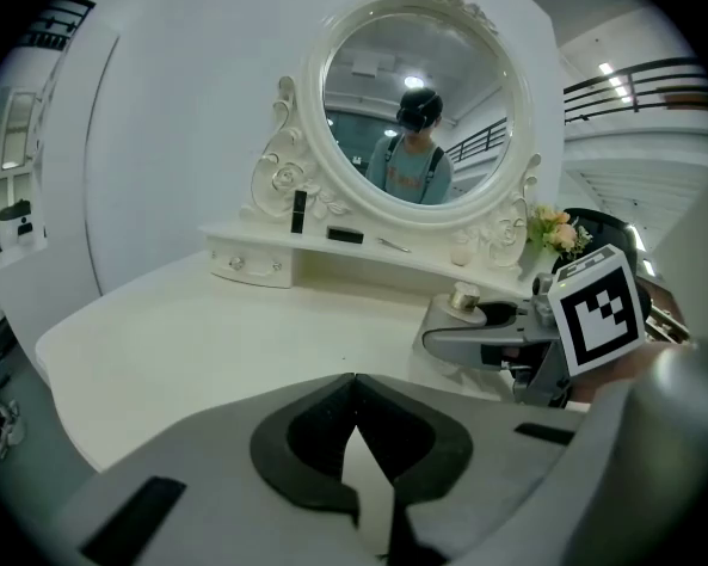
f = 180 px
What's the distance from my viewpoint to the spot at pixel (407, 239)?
0.356 m
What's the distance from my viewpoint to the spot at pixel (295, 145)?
0.289 m
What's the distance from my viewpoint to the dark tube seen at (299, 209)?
0.280 m
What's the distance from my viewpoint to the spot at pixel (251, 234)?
0.253 m
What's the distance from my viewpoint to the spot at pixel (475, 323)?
0.158 m
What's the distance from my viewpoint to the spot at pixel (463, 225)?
0.340 m
